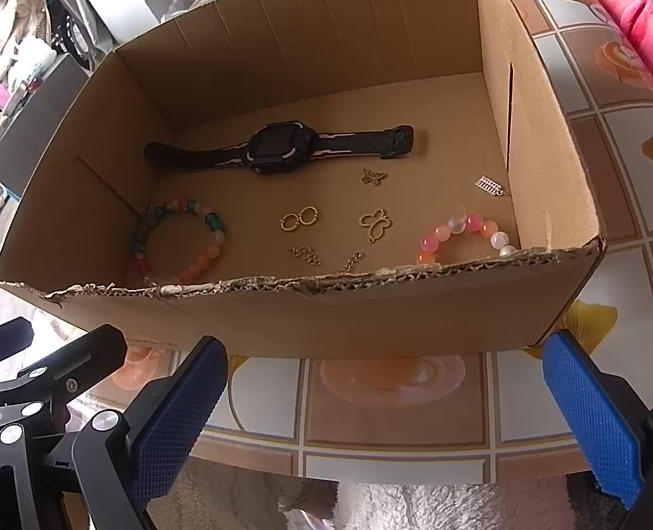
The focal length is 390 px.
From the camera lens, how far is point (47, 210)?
22.5 cm

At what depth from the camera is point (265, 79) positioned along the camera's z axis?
29.8 centimetres

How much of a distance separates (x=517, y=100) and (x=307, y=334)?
0.465 feet

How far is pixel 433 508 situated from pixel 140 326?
0.179m

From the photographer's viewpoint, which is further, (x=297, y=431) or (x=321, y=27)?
(x=321, y=27)

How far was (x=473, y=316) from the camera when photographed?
0.410 ft

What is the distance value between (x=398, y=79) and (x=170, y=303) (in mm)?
246

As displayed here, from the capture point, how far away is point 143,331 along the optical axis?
0.194 metres

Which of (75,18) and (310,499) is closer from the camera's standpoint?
(310,499)

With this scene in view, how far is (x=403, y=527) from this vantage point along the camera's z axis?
7.30 inches

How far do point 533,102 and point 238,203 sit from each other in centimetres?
21.6

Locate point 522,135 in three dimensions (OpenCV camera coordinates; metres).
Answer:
(0.089, -0.059, 0.157)

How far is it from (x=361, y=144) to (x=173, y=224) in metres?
0.162

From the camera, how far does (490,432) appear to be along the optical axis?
166 mm

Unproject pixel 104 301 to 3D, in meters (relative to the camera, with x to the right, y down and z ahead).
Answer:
(-0.092, 0.016, 0.144)

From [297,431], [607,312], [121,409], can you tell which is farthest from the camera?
[121,409]

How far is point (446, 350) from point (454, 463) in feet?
0.190

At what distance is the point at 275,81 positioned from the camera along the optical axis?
0.300 meters

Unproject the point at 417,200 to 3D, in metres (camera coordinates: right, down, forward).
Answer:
(0.056, -0.039, 0.234)

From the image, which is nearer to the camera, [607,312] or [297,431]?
[607,312]

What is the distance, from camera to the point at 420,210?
231 mm

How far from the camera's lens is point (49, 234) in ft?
0.741

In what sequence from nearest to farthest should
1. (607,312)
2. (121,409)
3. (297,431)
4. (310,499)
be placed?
(607,312), (297,431), (121,409), (310,499)
